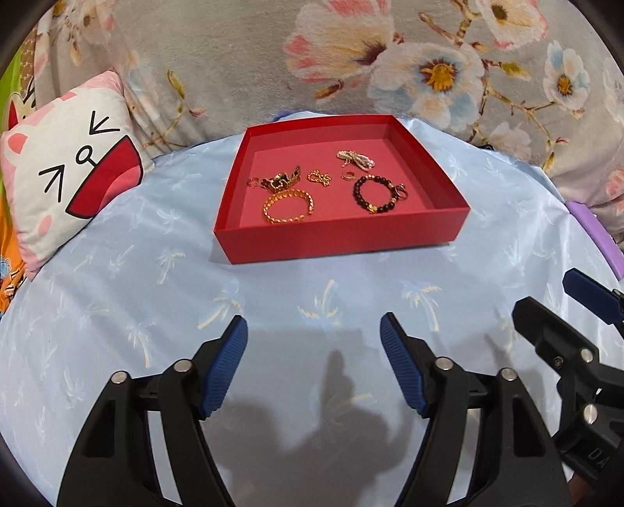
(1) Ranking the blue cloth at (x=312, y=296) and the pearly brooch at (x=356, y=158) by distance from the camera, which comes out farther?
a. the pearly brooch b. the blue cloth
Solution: a.
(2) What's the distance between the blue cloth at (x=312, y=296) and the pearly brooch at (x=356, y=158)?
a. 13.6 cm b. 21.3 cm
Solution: b.
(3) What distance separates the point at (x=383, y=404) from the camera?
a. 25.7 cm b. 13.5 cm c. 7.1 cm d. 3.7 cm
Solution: b.
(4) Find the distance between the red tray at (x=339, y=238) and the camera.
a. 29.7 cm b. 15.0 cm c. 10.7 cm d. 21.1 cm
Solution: d.
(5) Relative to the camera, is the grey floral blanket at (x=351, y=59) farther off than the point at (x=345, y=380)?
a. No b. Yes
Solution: b.
